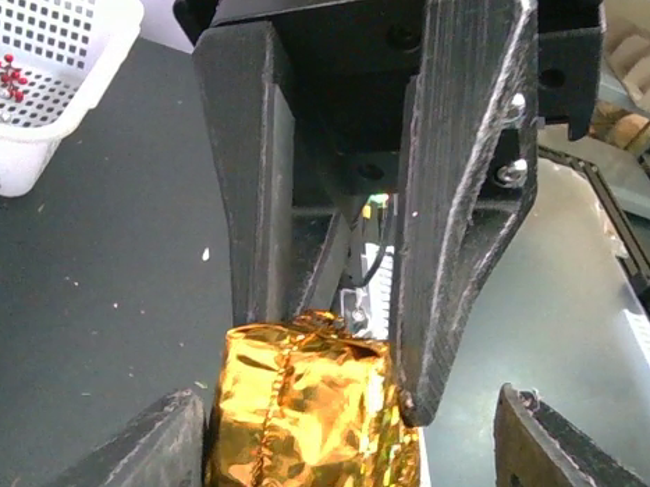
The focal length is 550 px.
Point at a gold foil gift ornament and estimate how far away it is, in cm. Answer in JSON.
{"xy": [313, 468], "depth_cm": 8.1}
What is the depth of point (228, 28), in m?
0.12
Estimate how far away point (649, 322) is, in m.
0.72
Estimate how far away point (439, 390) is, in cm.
10.2
